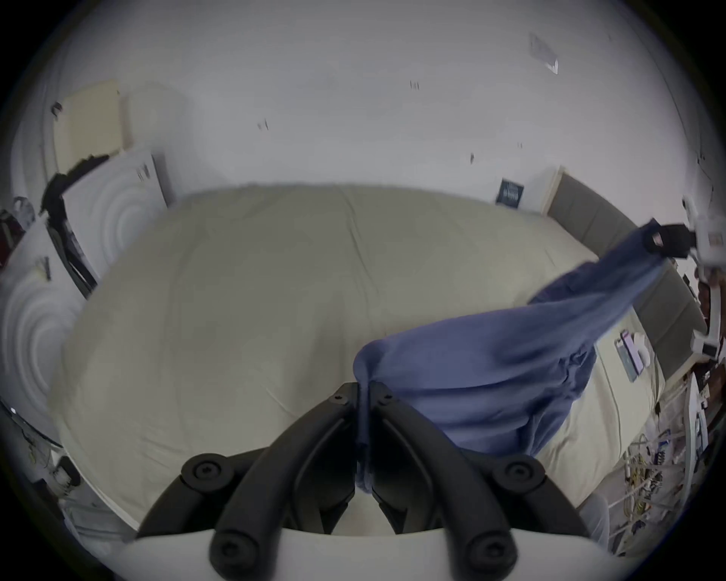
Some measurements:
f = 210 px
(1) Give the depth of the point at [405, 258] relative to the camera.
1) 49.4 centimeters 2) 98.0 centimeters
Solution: 1
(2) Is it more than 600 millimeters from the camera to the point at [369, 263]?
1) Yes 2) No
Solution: 2
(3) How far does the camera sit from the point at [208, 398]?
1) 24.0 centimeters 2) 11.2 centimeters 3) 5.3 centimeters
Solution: 1
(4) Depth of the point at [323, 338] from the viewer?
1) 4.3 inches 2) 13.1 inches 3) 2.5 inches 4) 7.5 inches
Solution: 2
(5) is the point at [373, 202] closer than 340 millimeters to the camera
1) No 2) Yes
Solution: 1
